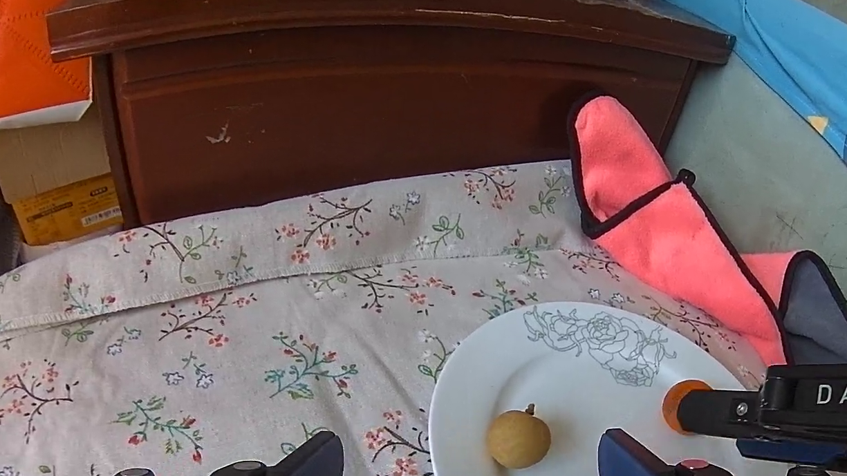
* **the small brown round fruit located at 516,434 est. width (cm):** 2.9
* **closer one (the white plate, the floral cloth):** floral cloth
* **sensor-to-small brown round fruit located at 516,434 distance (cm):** 22.5
